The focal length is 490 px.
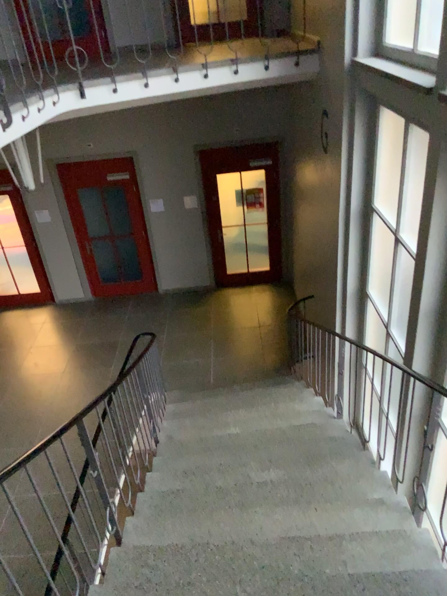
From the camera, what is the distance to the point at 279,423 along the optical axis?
4.34m

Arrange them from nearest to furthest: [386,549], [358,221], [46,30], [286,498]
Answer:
[386,549] < [286,498] < [46,30] < [358,221]

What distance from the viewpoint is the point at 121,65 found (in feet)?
14.4

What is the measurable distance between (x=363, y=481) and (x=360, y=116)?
2.77 meters

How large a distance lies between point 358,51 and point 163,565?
360 cm

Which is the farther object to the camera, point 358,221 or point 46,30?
point 358,221

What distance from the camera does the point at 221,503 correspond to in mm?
2990

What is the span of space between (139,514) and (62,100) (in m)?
3.25

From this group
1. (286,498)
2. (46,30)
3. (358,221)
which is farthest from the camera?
(358,221)

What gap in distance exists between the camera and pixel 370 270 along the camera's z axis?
4391 millimetres

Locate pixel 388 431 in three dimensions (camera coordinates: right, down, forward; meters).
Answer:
(1.08, 0.90, 3.19)

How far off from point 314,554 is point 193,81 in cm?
395

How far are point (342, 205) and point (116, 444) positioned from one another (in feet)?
9.37

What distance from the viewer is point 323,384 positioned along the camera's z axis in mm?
4812

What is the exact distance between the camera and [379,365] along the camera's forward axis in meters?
3.34

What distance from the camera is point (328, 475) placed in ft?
10.7

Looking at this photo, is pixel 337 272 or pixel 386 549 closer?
pixel 386 549

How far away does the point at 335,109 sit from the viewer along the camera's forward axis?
164 inches

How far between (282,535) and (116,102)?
3735mm

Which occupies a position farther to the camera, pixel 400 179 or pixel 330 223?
pixel 330 223

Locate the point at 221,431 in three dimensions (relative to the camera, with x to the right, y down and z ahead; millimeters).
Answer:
(-11, 1217, 4312)

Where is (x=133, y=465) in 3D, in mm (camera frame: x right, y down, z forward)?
(-553, 1072, 3035)

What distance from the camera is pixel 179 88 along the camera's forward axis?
456 cm
